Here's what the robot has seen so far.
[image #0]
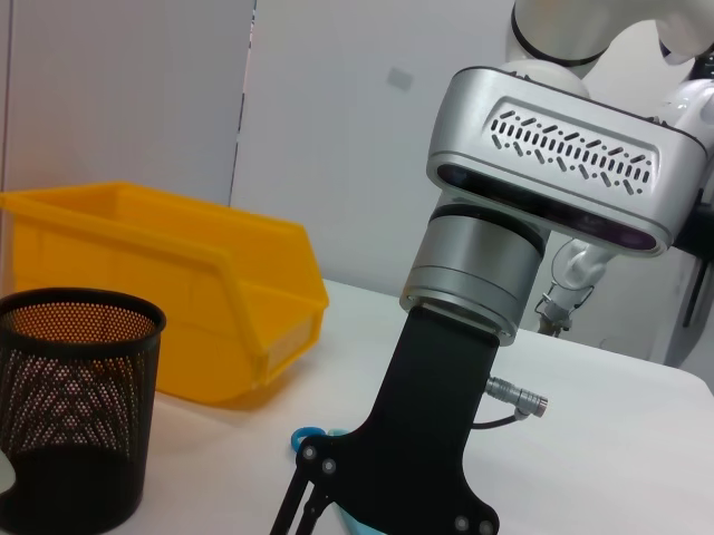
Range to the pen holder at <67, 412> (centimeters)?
32.3
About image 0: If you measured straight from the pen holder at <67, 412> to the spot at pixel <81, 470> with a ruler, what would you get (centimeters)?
3.2
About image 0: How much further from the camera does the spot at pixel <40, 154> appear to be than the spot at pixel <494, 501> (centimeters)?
11.3
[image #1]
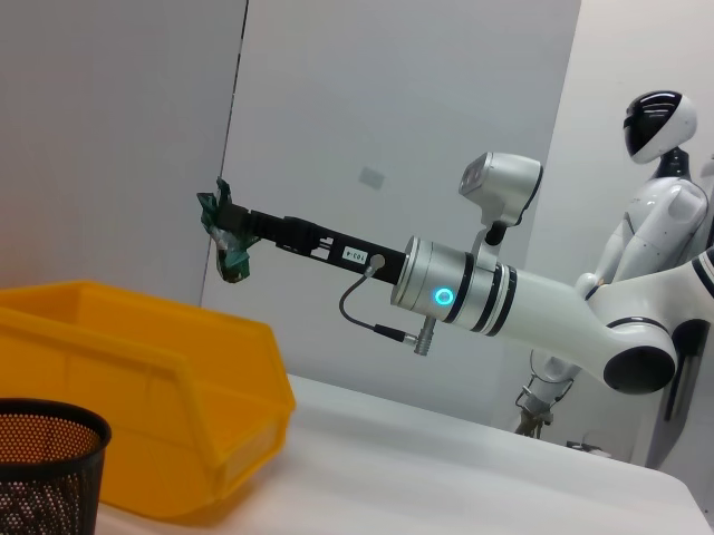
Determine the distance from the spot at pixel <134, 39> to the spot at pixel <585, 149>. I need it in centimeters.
198.4
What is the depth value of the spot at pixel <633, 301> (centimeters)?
64.3
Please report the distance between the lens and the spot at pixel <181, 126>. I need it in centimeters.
77.8
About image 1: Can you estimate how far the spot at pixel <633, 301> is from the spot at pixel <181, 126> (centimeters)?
51.5
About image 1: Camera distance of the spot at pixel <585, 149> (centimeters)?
235.5
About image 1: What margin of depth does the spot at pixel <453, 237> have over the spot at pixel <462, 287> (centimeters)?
26.1
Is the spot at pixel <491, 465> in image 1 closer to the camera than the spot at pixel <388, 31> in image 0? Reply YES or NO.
YES
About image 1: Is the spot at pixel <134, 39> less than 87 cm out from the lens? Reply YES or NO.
YES
